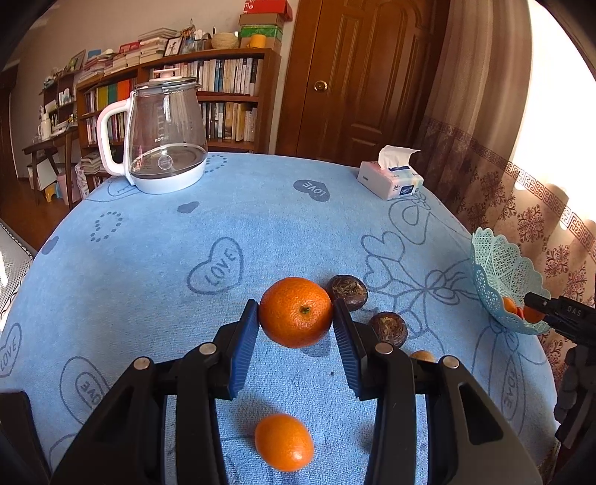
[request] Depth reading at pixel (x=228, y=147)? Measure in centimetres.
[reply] 112.0 cm
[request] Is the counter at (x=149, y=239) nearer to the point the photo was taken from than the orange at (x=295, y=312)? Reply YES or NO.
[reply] NO
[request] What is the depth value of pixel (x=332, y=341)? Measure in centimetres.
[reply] 19.6 cm
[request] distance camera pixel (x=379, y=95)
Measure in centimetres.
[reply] 103.4 cm
